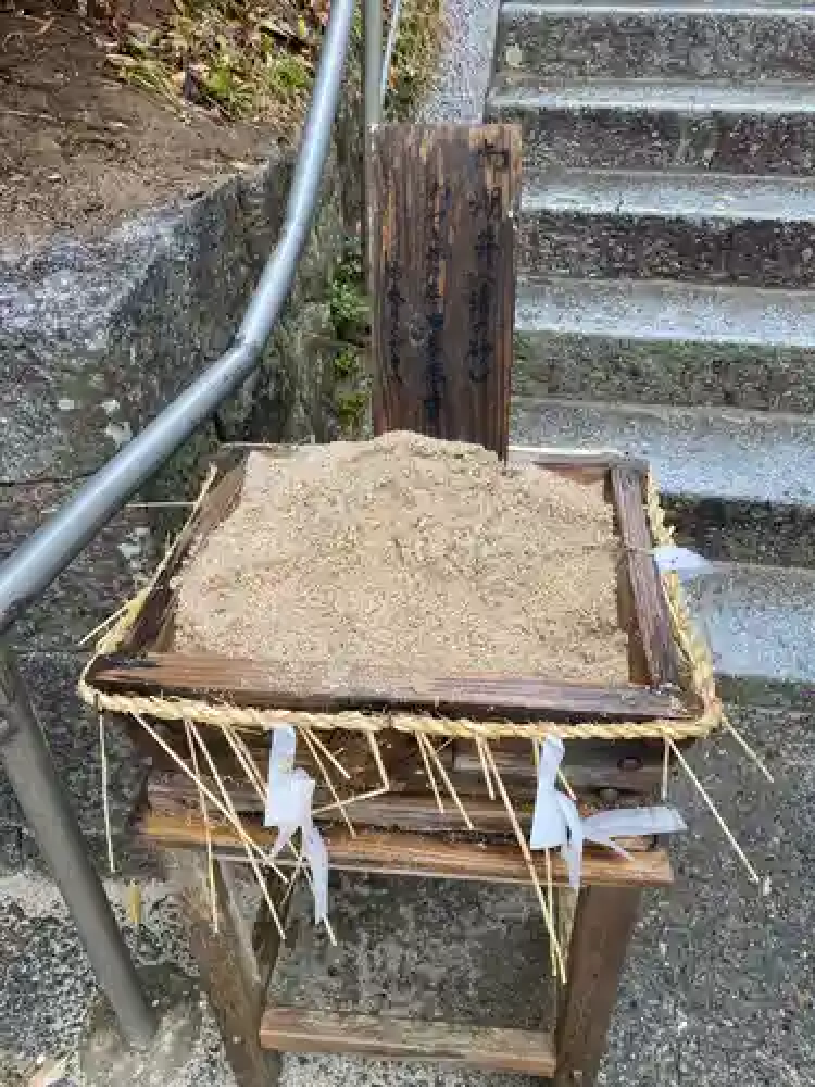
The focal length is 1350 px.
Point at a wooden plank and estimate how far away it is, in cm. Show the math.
Position in the image: (383, 692)
Edge pixels: (96, 675), (687, 714)
Apparent size = sqrt((687 - 96)^2 + (714 - 675)^2) = 592 px
Physical size ≈ 51.6 cm
Depth = focal length * physical size / apparent size = 1350 * 51.6 / 592 = 117.7 cm
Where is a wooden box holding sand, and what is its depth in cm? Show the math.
Position in the image: (414, 625)
Edge pixels: (118, 625), (692, 629)
Apparent size = sqrt((692 - 118)^2 + (629 - 625)^2) = 574 px
Physical size ≈ 53.9 cm
Depth = focal length * physical size / apparent size = 1350 * 53.9 / 574 = 126.8 cm
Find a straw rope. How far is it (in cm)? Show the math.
Position in the image: (422, 720)
Edge pixels: (83, 694), (713, 677)
Apparent size = sqrt((713 - 83)^2 + (694 - 677)^2) = 630 px
Physical size ≈ 55.3 cm
Depth = focal length * physical size / apparent size = 1350 * 55.3 / 630 = 118.5 cm
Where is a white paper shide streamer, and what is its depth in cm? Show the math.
Position in the image: (296, 814)
Edge pixels: (274, 731), (324, 920)
Apparent size = sqrt((324 - 274)^2 + (920 - 731)^2) = 196 px
Physical size ≈ 17.7 cm
Depth = focal length * physical size / apparent size = 1350 * 17.7 / 196 = 121.9 cm
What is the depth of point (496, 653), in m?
1.232
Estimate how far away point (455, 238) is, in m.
1.570
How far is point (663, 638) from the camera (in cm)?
123.9
